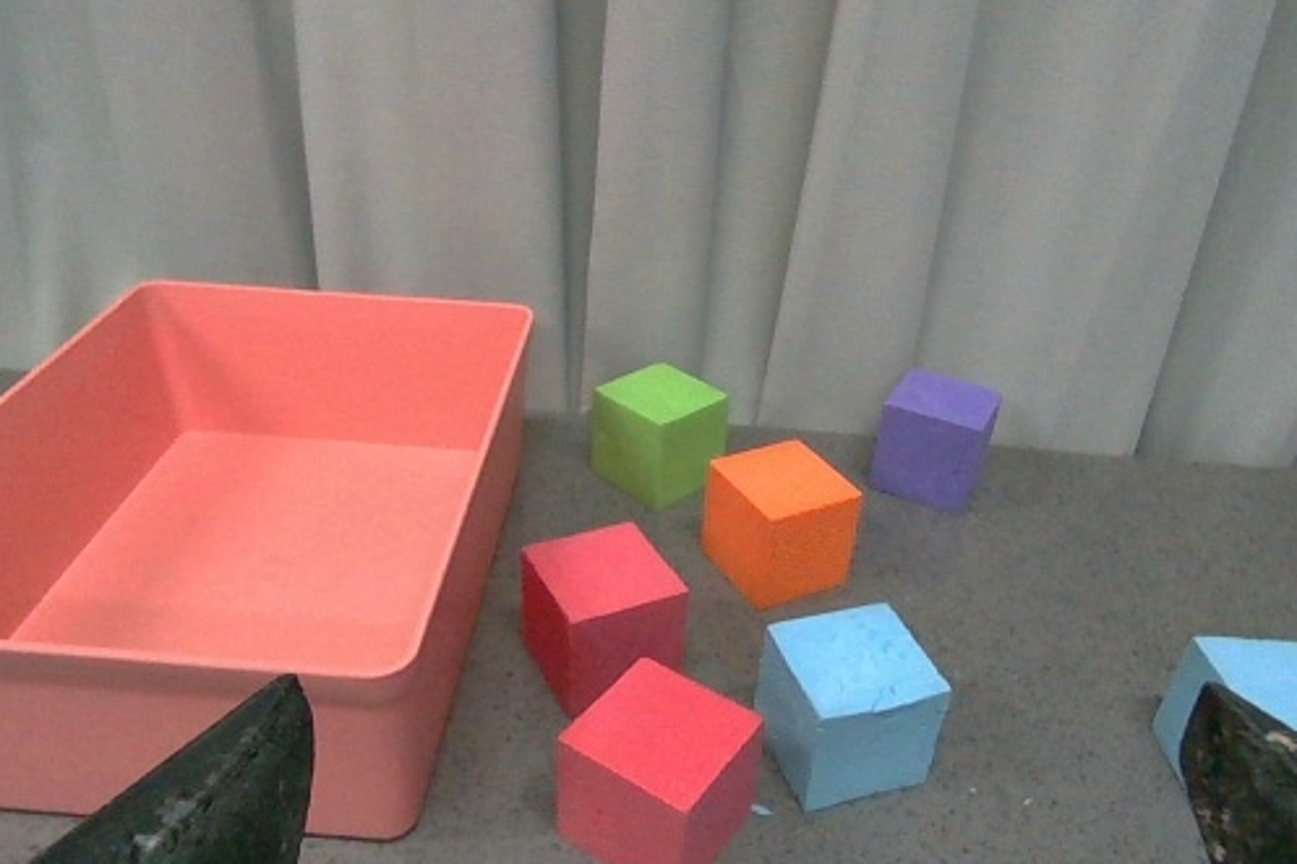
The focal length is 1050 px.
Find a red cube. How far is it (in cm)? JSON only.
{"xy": [658, 760], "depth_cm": 39.3}
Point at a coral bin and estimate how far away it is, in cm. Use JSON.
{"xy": [246, 486], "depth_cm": 63.3}
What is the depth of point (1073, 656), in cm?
54.7
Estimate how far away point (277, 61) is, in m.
0.650
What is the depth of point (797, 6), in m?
0.610
